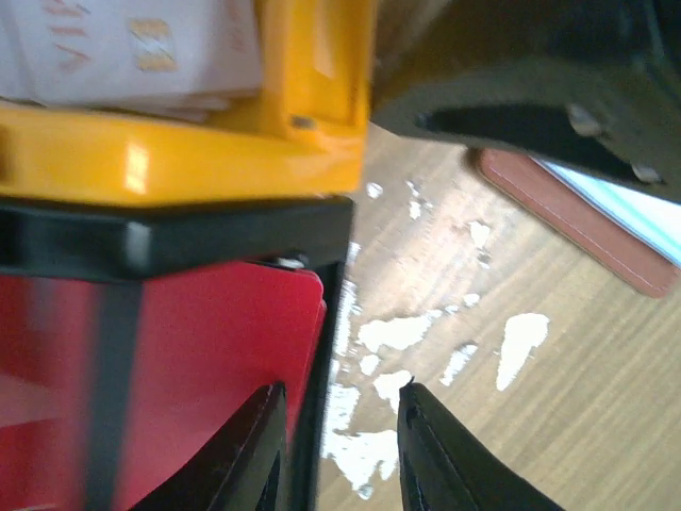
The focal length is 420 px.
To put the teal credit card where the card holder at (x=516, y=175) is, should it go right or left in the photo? Left
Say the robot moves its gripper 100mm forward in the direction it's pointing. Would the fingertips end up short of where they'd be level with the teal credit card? No
